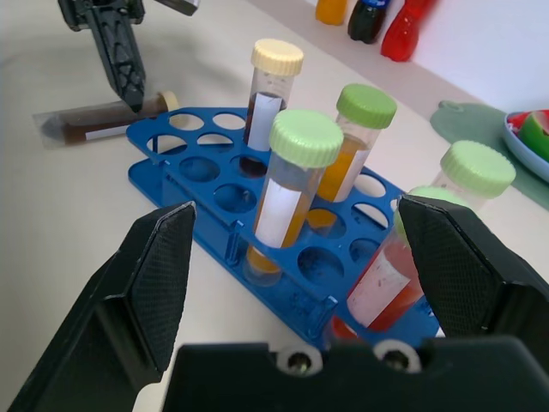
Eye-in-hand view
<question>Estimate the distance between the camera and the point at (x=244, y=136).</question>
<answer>~26.4 cm</answer>
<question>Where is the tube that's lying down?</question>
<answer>It is lying on the table next to the blue rack.</answer>
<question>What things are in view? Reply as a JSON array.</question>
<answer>["blue rack", "capped tubes", "black grippers", "toy bottles", "green board", "bowl"]</answer>
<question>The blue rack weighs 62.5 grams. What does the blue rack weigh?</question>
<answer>The blue rack weighs 62.5 grams.</answer>
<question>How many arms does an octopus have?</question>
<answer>An octopus has eight arms.</answer>
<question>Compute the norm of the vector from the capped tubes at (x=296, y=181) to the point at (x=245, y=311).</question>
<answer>~9.6 cm</answer>
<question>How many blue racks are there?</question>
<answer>Just one</answer>
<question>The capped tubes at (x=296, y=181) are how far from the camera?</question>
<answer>~16.5 cm</answer>
